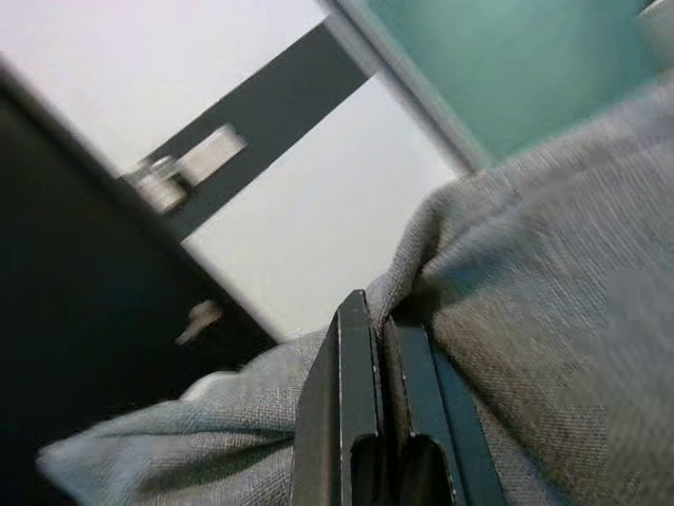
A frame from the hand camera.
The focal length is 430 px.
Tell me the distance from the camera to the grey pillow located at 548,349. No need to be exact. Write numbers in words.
Seventy-nine millimetres.
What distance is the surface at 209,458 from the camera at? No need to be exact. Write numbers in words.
One hundred six millimetres.
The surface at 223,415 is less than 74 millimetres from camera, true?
No.
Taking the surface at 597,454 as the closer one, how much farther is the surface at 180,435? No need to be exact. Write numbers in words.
Forty-three millimetres.
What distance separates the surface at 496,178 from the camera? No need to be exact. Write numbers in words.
Ninety-nine millimetres.
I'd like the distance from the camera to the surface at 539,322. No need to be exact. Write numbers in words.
Eighty-one millimetres.
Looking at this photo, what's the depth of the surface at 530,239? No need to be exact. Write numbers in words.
Eighty-four millimetres.
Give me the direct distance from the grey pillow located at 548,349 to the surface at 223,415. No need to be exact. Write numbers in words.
Seventy-eight millimetres.
